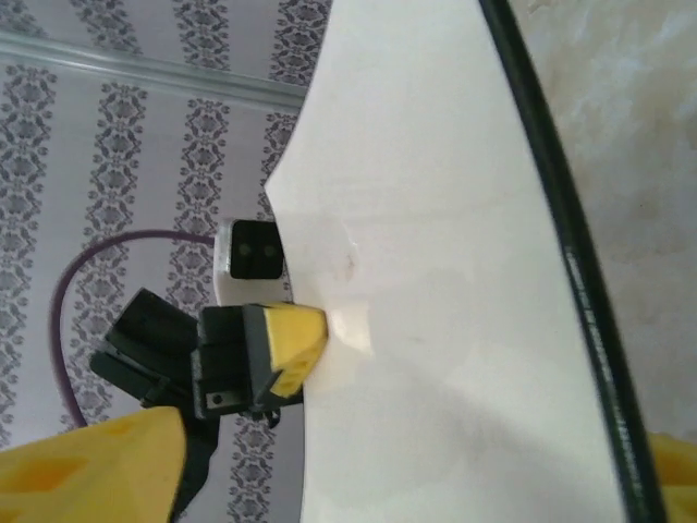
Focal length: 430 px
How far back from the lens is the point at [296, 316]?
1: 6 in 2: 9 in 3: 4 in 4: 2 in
2: 9 in
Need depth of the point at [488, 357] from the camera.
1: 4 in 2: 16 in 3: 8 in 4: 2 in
1: 4 in
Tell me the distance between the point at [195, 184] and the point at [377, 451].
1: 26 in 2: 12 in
1: 26 in
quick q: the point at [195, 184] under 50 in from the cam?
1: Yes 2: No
1: Yes
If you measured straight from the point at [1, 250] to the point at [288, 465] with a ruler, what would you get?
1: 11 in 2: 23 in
2: 23 in
